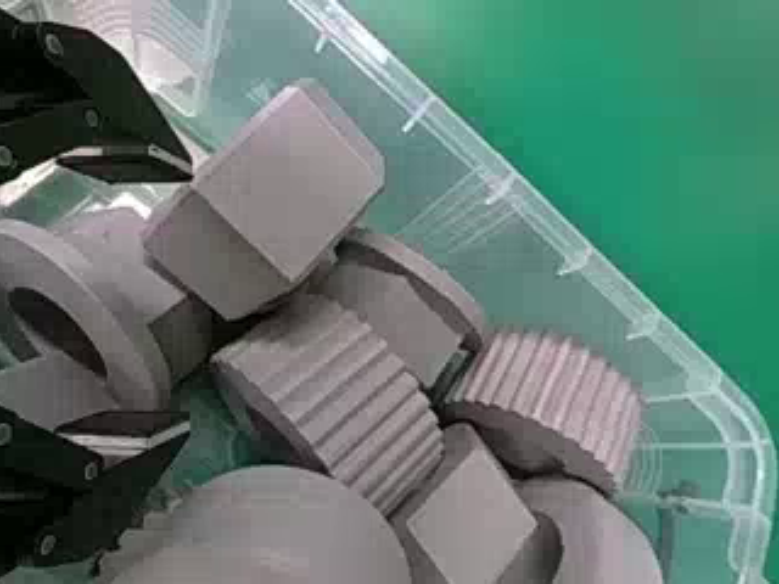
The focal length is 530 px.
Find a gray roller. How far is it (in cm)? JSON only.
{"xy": [312, 373], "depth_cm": 20.0}
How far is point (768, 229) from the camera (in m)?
0.571
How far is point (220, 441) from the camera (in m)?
0.271
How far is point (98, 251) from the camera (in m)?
0.194
